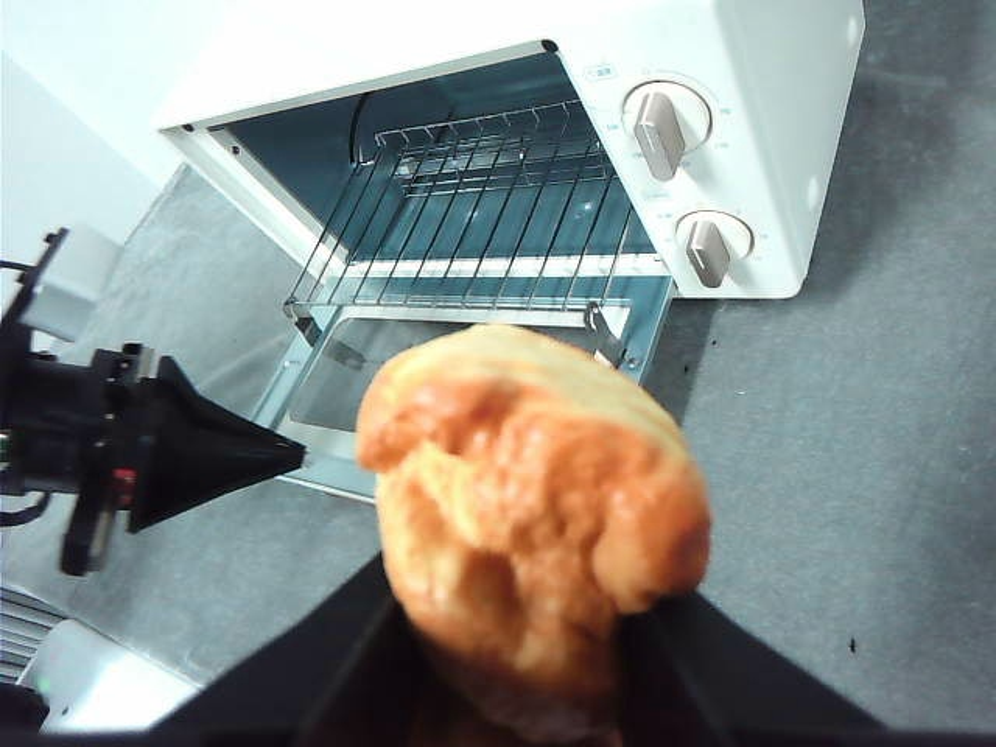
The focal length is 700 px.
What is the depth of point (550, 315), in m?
0.418
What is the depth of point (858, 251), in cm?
39.0
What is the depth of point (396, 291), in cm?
52.0
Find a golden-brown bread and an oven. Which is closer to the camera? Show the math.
Golden-brown bread: at (529, 497), depth ≈ 7.9 cm
Oven: at (746, 63), depth ≈ 26.5 cm
Comparison: 7.9 < 26.5
Answer: golden-brown bread
